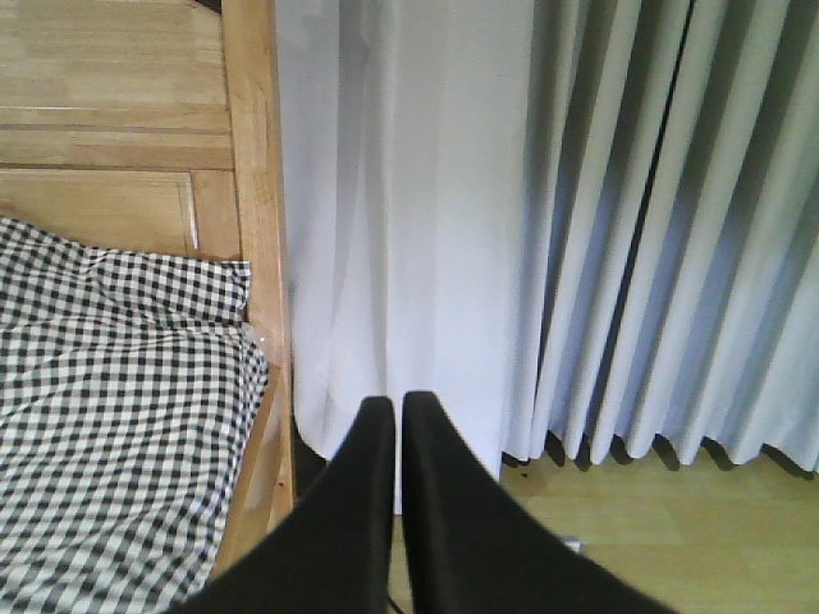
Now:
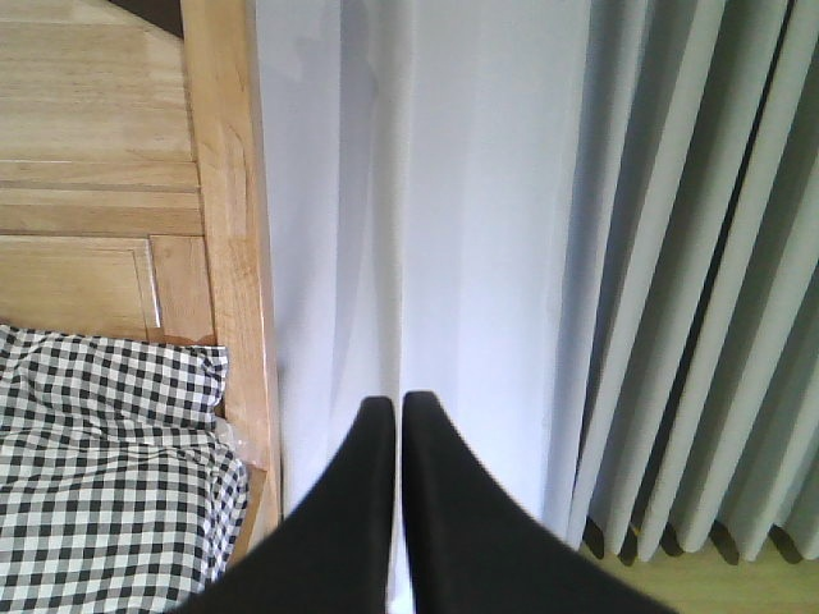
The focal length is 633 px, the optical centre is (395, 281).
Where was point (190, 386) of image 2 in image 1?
[221, 292]
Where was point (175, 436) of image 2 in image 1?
[211, 328]
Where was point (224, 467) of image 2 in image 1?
[250, 353]
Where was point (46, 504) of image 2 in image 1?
[123, 361]
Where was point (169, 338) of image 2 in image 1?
[204, 255]
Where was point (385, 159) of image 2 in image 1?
[375, 112]
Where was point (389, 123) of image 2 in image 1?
[378, 82]
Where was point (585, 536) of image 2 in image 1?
[546, 445]
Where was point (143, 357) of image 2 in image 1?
[185, 268]
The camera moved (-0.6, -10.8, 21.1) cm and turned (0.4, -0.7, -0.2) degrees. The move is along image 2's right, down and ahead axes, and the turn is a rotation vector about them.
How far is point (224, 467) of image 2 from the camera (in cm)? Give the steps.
Match in image 1: (250, 353)
Lens distortion: small
With the camera's turn undone = (250, 353) rotated by (-0.4, 0.7, 0.2) degrees = (258, 357)
Disparity in y = 357 - 467 = -110 px
Pixels from centre = 357 - 281 = 76 px
Depth = (focal length * move down - pixels from centre * move ahead) / disparity = (633 * (-10.8) - 76 * 21.1) / (-110) = (-6836.4 - 1603.6) / (-110) = -8440 / (-110) = 76.7 cm
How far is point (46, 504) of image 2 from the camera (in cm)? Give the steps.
Match in image 1: (123, 361)
Lens distortion: small
With the camera's turn undone = (123, 361) rotated by (-0.4, 0.7, 0.2) degrees = (132, 364)
Disparity in y = 364 - 504 = -140 px
Pixels from centre = 364 - 281 = 83 px
Depth = (focal length * move down - pixels from centre * move ahead) / disparity = (633 * (-10.8) - 83 * 21.1) / (-140) = (-6836.4 - 1751.3) / (-140) = -8587.7 / (-140) = 61.3 cm
